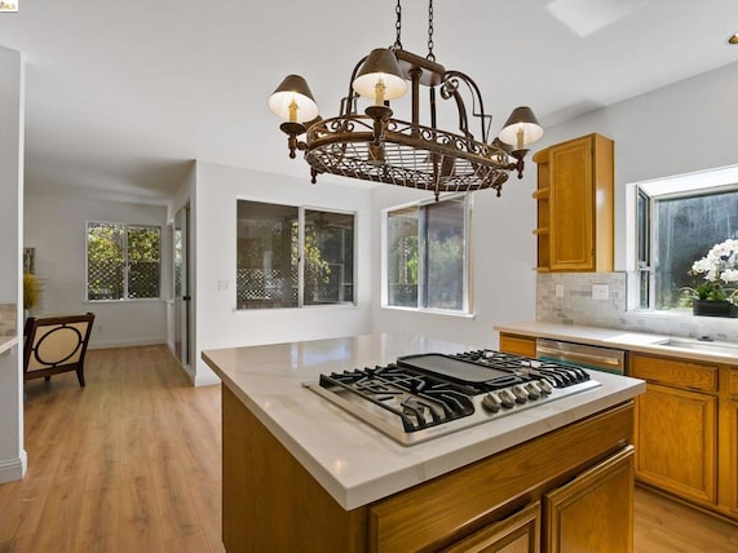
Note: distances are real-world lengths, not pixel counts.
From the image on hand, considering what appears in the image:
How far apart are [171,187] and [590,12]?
5.56m

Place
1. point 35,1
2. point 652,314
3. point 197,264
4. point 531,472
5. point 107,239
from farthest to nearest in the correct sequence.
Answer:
point 107,239
point 197,264
point 652,314
point 35,1
point 531,472

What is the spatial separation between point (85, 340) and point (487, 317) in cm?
424

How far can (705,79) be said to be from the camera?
2413 mm

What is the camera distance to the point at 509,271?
357 cm

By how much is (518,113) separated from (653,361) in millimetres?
1648

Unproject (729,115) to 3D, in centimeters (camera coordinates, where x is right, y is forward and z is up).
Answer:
(221, 231, 99)

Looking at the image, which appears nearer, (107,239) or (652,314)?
(652,314)

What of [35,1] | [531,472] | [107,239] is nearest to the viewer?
[531,472]

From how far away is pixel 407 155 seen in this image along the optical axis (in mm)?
1431

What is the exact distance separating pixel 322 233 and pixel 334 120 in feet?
14.1

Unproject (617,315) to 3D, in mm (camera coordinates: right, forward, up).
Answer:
(1851, 2833, -293)

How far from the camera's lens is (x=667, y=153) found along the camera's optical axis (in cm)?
258

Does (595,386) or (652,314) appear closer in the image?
(595,386)

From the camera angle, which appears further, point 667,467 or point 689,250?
point 689,250

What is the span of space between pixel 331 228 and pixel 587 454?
467 cm

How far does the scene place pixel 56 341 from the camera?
159 inches

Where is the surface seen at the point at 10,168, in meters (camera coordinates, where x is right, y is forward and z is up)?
(-2.13, 2.36, 0.64)

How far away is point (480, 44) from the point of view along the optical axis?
2201 mm

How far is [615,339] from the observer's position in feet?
7.73

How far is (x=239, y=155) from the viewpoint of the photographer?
14.0 feet

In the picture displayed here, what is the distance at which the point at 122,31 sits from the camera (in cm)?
218

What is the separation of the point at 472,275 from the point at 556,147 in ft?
4.89
